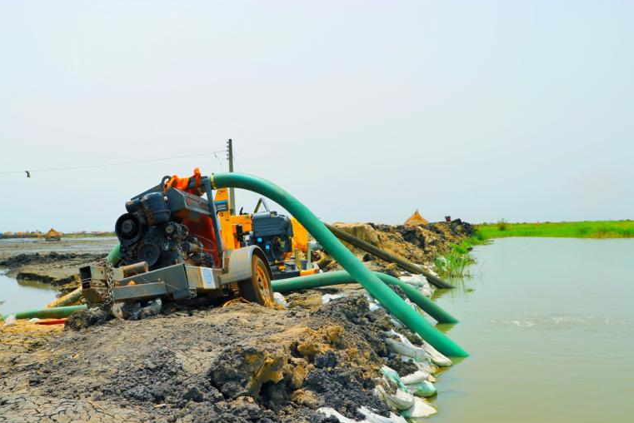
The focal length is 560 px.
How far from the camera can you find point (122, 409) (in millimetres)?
3381

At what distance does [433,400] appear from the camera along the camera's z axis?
5877 millimetres

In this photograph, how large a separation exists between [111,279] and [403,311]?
4081 millimetres

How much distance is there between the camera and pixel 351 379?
4.48 m

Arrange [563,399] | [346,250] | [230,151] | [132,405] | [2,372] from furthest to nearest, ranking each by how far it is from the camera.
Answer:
[230,151]
[346,250]
[563,399]
[2,372]
[132,405]

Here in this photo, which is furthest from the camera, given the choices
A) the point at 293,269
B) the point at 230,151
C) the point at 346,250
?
the point at 230,151

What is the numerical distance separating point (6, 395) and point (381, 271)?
1013 centimetres

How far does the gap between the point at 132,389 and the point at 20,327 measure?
4.15 meters

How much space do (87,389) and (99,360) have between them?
0.66 meters

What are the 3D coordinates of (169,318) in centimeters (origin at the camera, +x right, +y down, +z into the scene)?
(-156, 113, 583)

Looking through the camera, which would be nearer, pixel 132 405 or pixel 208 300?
pixel 132 405

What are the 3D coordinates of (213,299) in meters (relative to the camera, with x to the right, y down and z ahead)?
(-1.37, 1.17, 7.35)

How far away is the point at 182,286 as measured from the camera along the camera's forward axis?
6126mm

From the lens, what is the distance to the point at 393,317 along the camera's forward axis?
8.03 metres

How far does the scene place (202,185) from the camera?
771 centimetres

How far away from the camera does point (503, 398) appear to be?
5.83 metres

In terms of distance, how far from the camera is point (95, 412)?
3.25 meters

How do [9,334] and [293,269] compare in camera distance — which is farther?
[293,269]

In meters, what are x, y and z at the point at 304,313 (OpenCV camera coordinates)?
(-0.15, 1.21, 6.58)

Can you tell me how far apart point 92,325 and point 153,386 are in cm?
255

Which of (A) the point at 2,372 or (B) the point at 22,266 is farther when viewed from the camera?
(B) the point at 22,266

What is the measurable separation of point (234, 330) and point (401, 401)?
1658mm

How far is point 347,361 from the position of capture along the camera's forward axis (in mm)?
4933
